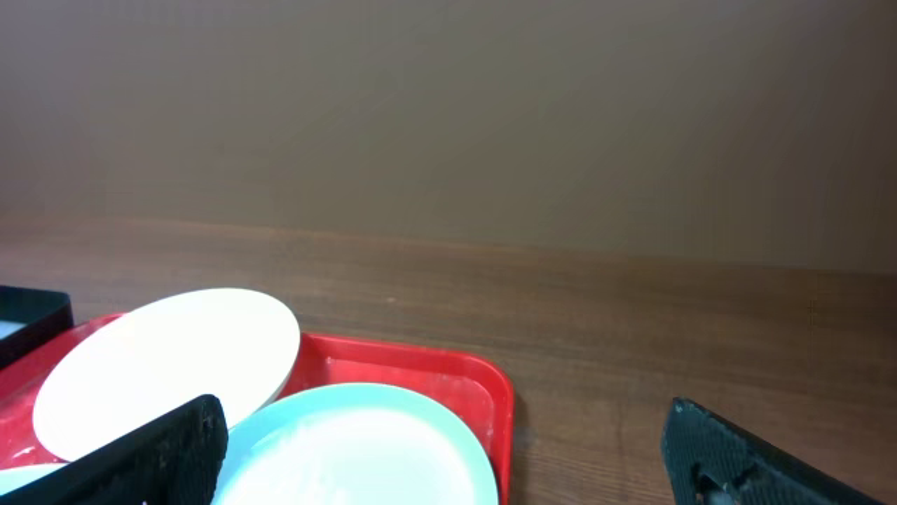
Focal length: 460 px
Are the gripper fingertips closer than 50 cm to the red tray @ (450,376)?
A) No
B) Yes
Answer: B) Yes
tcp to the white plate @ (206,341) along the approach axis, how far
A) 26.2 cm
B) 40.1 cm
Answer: A) 26.2 cm
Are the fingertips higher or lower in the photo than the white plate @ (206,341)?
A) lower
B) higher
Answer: A) lower
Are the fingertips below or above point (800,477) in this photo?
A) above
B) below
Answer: A) above
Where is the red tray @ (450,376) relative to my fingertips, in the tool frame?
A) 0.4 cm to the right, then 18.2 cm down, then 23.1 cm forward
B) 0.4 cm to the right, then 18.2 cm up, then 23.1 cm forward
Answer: A) 0.4 cm to the right, then 18.2 cm down, then 23.1 cm forward
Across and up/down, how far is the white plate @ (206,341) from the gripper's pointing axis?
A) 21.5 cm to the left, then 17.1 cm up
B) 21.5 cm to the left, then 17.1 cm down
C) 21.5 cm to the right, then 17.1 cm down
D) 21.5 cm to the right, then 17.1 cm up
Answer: B) 21.5 cm to the left, then 17.1 cm down
